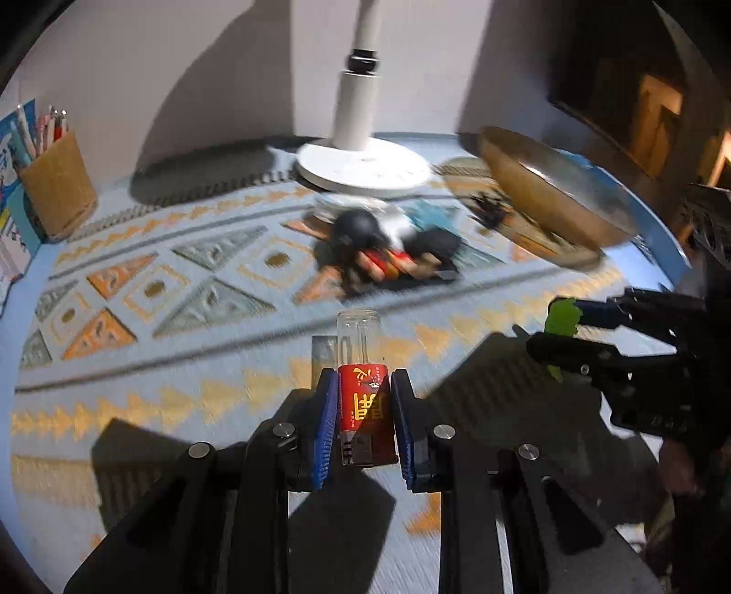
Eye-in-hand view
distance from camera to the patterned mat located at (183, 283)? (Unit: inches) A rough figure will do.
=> I'd say 7in.
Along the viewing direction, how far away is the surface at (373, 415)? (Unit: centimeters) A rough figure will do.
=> The surface at (373, 415) sits about 11cm away.
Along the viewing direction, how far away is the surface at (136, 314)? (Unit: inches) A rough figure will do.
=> The camera is 6in from the surface at (136, 314).
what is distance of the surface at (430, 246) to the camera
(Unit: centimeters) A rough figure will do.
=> Its depth is about 17cm.
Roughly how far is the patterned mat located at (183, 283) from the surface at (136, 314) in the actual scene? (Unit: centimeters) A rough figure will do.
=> I get 4cm.
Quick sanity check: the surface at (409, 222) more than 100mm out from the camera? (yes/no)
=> yes
